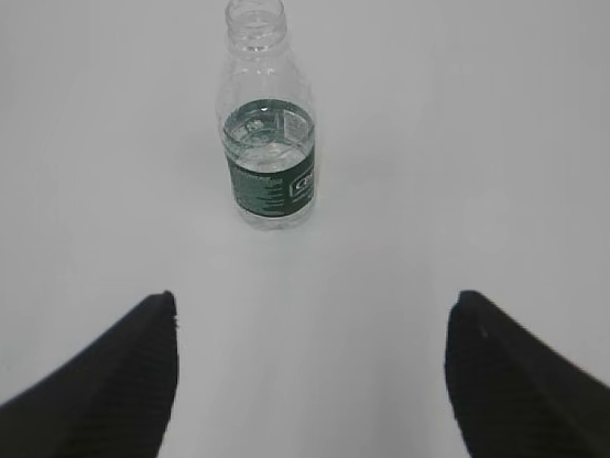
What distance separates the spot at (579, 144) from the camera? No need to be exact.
43 cm.
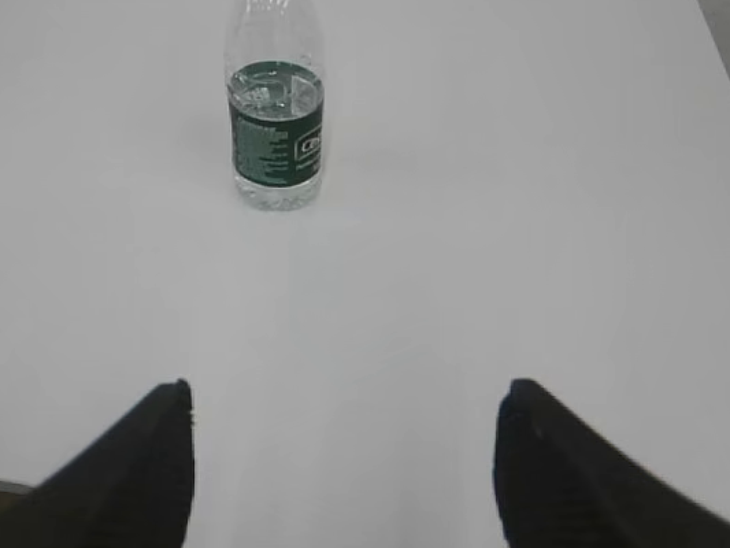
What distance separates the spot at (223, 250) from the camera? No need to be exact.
43 cm.
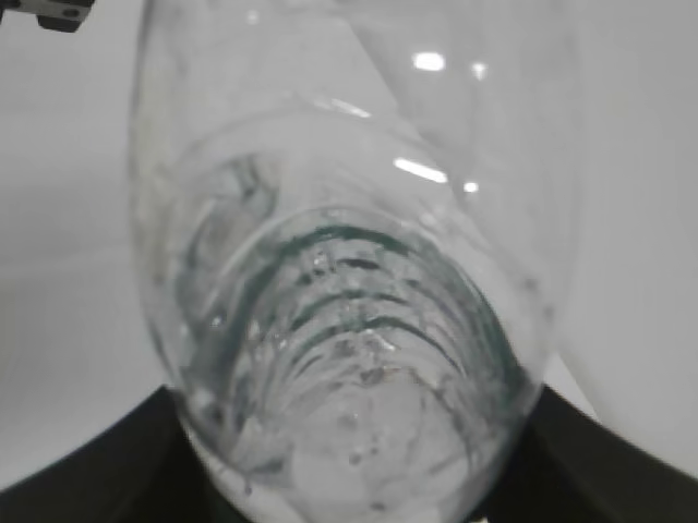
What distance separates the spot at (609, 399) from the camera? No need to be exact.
46 cm.
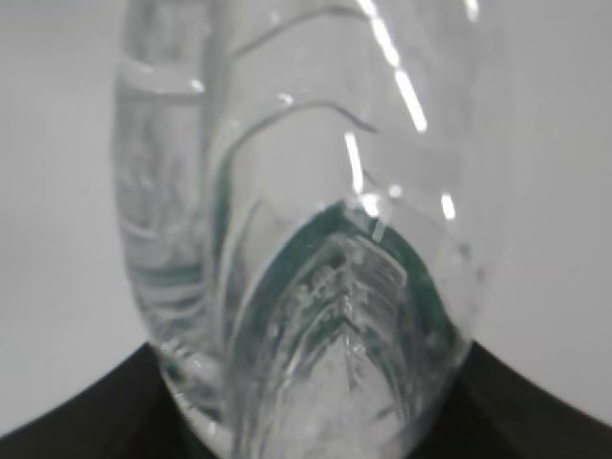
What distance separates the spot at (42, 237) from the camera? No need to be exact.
40 cm.
